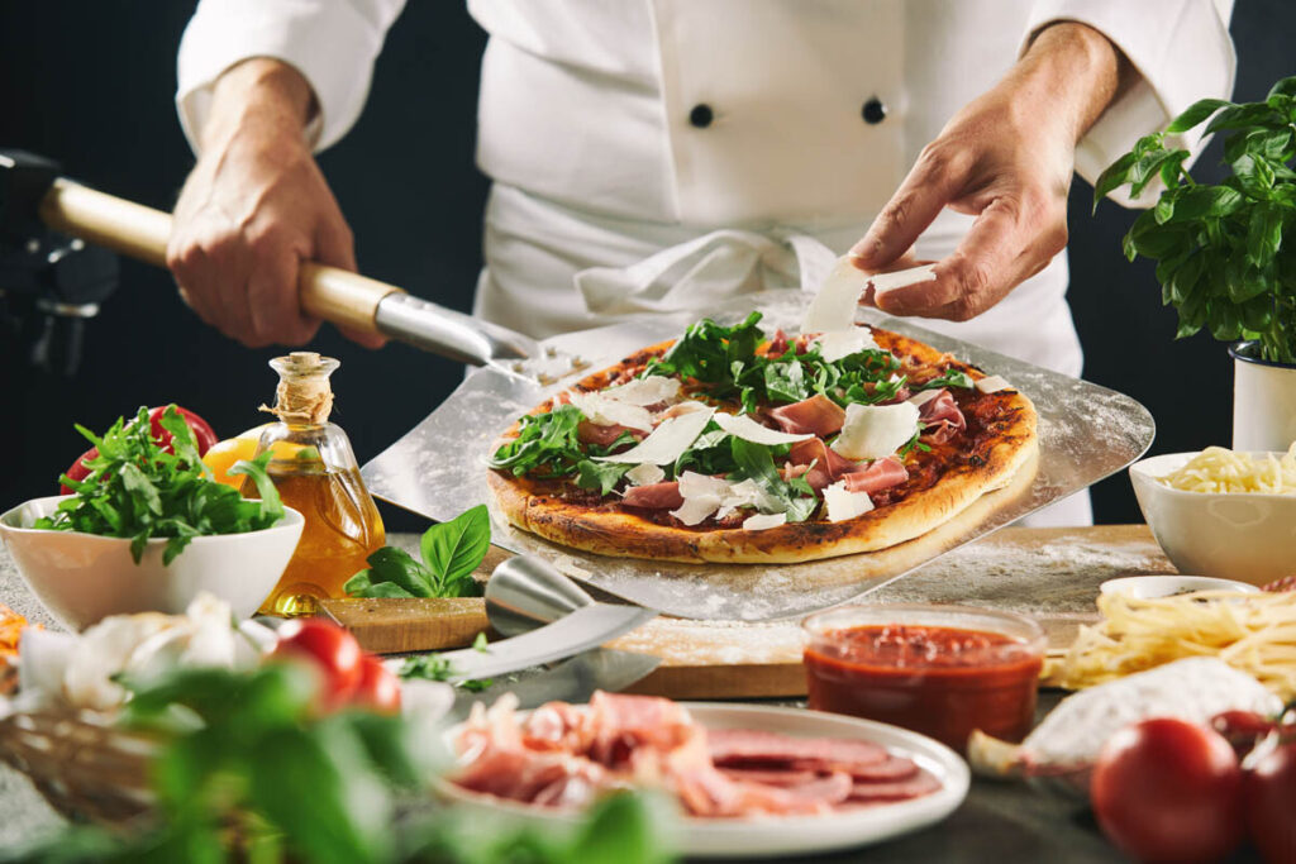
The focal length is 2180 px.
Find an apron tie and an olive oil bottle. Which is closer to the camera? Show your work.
Apron tie: at (706, 272), depth ≈ 140.8 cm
Olive oil bottle: at (315, 488), depth ≈ 104.5 cm
Depths: 104.5 < 140.8
Closer: olive oil bottle
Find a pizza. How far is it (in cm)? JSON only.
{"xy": [761, 448], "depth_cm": 115.2}
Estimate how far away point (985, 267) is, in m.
1.187
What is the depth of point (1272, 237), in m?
1.090
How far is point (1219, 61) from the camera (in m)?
1.320
